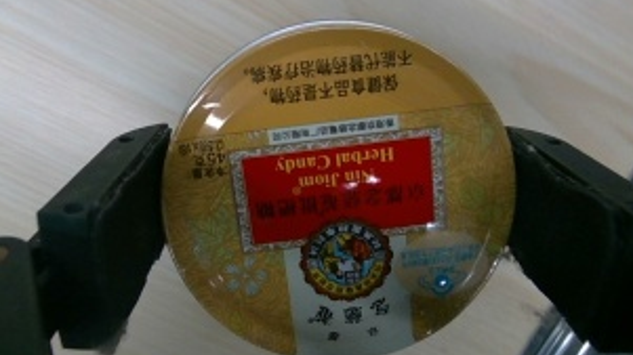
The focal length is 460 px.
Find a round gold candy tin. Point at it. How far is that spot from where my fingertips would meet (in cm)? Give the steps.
Where the fingertips would meet: at (329, 152), depth ≈ 11.2 cm
Round gold candy tin: at (339, 190), depth ≈ 7.7 cm
Ahead = object depth − fingertip depth = 7.7 − 11.2 = -3.5 cm
Right of the fingertips ≈ -0.1 cm
Down from the fingertips ≈ 0.4 cm
Distance = √(ahead² + right² + down²) = √((-3.5)² + (-0.1)² + 0.4²) = 3.5 cm
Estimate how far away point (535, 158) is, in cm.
8.0
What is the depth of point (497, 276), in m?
0.16
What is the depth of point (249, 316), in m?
0.08
